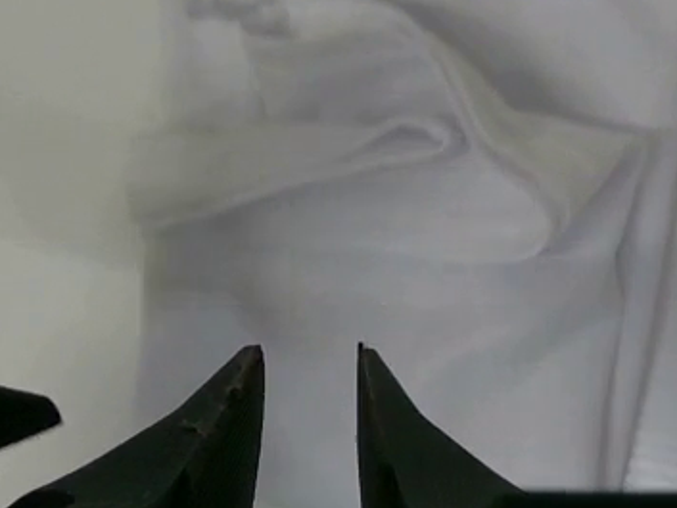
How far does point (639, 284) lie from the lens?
0.718 feet

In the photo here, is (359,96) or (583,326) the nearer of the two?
(583,326)

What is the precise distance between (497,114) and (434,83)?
0.02m

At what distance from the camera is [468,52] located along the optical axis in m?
0.23

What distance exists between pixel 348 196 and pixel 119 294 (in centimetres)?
12.8

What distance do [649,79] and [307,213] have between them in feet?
0.40

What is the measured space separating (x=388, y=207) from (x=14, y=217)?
204 mm

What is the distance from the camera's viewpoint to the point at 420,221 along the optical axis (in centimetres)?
25.1

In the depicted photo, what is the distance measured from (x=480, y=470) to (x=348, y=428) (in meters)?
0.20

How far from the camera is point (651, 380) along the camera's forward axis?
0.22 m

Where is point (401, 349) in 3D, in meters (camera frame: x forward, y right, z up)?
(0.263, 0.022, -0.034)

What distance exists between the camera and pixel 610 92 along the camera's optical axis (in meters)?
0.21

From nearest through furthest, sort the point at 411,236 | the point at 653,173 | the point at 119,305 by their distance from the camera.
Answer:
the point at 653,173 < the point at 411,236 < the point at 119,305

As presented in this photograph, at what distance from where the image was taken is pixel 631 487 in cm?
23.0

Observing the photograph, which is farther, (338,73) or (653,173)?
(338,73)

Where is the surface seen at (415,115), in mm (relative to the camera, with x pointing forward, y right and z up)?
(245, 25, 45)

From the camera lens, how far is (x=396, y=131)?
0.822 feet

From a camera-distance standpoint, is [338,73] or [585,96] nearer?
[585,96]

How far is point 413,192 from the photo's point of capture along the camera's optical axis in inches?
9.87

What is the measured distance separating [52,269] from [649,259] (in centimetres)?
26.4

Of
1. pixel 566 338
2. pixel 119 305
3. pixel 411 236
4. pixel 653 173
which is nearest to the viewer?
pixel 653 173

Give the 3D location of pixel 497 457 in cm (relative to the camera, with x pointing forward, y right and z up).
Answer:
(25.2, 5.4, -6.8)

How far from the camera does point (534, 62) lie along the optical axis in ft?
0.73
